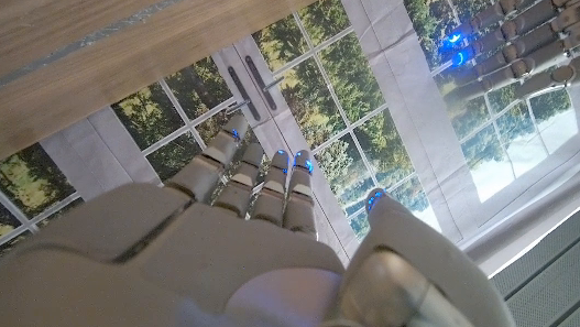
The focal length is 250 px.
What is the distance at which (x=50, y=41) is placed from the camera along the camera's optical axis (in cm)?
26.4

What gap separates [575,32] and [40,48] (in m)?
0.51

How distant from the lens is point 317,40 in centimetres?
58.8

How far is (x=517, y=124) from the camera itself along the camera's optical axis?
69.9 centimetres

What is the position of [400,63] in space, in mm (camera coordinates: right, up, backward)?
(288, 241, -626)

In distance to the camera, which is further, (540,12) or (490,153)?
(490,153)

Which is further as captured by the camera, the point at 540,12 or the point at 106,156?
the point at 106,156

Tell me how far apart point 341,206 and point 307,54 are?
36.6 cm

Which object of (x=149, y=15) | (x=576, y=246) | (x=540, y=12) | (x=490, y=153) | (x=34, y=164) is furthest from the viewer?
(x=576, y=246)

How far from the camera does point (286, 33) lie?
1.882 ft

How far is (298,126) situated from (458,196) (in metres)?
0.51

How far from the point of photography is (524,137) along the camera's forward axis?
2.322ft

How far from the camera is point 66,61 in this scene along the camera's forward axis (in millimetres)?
308

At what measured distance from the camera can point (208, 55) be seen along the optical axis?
54.4 centimetres

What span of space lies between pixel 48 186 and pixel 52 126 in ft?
0.49

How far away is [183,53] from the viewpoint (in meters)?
0.46

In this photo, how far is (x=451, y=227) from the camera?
70.9 centimetres

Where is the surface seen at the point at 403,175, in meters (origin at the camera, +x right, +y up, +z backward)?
(0.315, -0.031, -0.666)

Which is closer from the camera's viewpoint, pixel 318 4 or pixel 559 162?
pixel 318 4

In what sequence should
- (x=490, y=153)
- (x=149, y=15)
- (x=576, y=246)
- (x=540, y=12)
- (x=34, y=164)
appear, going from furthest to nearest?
(x=576, y=246), (x=490, y=153), (x=34, y=164), (x=149, y=15), (x=540, y=12)

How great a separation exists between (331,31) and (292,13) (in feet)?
0.34

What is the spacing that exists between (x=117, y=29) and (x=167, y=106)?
26.8 cm

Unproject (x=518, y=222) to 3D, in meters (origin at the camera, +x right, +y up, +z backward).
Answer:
(0.709, -0.170, -0.728)
